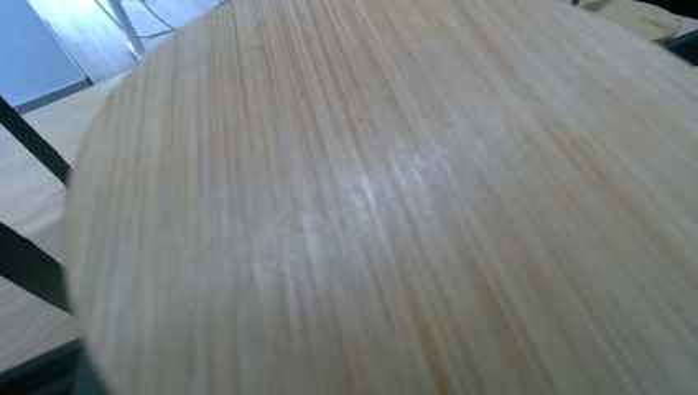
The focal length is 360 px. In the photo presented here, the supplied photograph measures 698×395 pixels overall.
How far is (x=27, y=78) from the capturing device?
1443mm

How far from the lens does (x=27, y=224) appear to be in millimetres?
280

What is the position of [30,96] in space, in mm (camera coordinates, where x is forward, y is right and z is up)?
(1364, -1224, 392)

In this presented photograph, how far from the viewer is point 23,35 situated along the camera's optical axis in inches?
64.59

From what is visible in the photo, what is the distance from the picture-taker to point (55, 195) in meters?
0.305

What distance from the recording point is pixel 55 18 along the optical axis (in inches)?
77.49

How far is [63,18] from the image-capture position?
1965 mm

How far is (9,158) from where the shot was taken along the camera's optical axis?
338mm

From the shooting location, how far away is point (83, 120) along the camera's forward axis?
370 millimetres

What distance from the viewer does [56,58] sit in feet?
5.045

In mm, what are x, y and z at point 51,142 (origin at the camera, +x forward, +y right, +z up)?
(343, -287, 54)

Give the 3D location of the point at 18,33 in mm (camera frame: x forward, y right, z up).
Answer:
(1646, -1525, 760)
